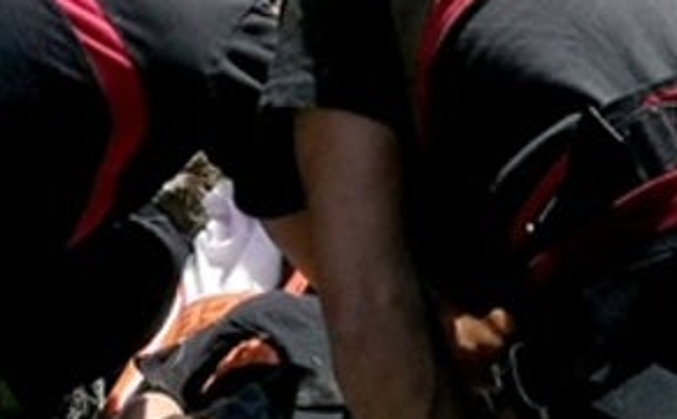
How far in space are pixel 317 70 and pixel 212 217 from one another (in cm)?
151

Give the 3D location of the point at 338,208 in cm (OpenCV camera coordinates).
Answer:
(0, 0, 284)

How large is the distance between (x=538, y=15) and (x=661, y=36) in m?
0.13

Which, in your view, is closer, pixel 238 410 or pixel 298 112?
pixel 298 112

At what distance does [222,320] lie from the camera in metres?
3.71

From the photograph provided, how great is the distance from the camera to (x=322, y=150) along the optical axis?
2.88 m

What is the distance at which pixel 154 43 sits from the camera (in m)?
3.02

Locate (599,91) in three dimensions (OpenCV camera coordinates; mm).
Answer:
(275, -124, 2595)

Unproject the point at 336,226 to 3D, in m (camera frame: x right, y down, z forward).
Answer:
(0.00, 0.02, 2.84)

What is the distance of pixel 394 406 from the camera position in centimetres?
284

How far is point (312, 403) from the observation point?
11.6 feet

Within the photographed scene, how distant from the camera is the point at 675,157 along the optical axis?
254cm

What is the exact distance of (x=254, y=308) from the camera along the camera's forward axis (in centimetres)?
368

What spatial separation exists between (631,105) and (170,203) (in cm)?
236

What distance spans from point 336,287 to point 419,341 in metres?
0.12

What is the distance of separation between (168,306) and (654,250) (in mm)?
1568

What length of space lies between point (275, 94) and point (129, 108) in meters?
0.24

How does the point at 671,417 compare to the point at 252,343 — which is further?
the point at 252,343

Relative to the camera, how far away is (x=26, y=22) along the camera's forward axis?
294 centimetres

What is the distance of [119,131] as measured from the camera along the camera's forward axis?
10.0 ft

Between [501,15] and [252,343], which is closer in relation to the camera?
[501,15]
